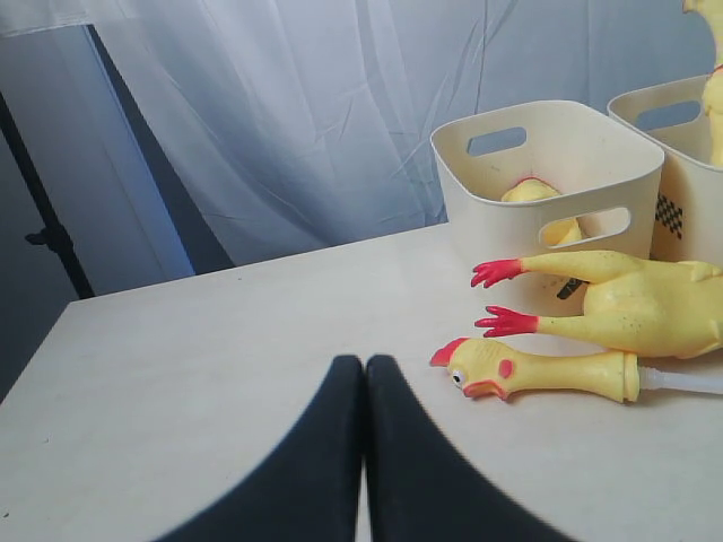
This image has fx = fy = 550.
Prompt: Is it the case that the spot at (x=604, y=422) lies farther from the camera than the spot at (x=560, y=54)? Answer yes or no.
Response: no

Prompt: depth of the spot at (x=362, y=183) relative to the spot at (x=202, y=314), how much more
(Unit: cm) No need to be exact. Write numbers in words.
Response: twenty-two centimetres

Prompt: Camera-to-spot at (x=562, y=149) range? (Unit: cm) No need to be exact. Write numbers in words.
Response: sixty-eight centimetres

